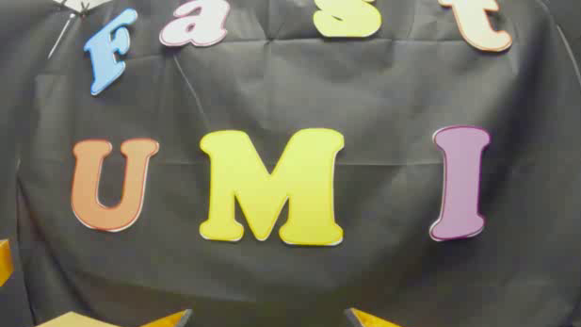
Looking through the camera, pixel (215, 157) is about 30in away.
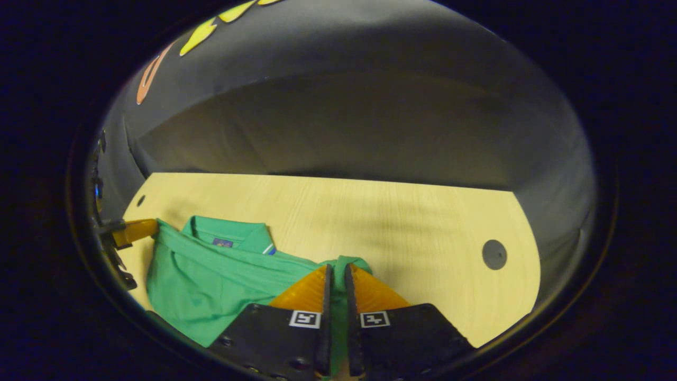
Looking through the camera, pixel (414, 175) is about 10in away.
